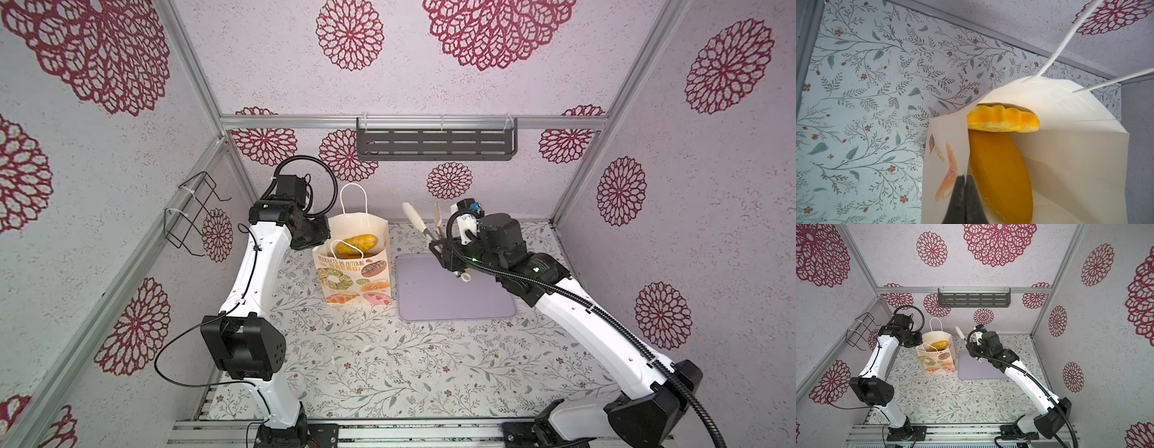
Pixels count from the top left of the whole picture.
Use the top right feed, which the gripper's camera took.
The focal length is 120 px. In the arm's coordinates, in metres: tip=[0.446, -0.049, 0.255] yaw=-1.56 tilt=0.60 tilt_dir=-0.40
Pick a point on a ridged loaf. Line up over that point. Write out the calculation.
Ridged loaf: at (1001, 118)
Spot straight below the gripper: (938, 139)
Gap right in the picture ≈ 0.067 m
Gap up in the picture ≈ 0.047 m
Picture right, in the arm's axes = (cos(yaw), sin(yaw)) = (cos(-1.56), sin(-1.56)) = (0.011, -1.000)
Picture up, in the arm's axes = (-sin(yaw), cos(yaw)) = (1.000, 0.011)
Move = gap right · picture right + gap up · picture up = 0.067 · (0.011, -1.000) + 0.047 · (1.000, 0.011) = (0.048, -0.066) m
Target = tip + move = (0.446, -0.049) + (0.048, -0.066) = (0.494, -0.115) m
Length of the move = √(0.048² + (-0.066)²) = 0.082 m
Already lined up (within 0.02 m)? 0.082 ≥ 0.02, so no
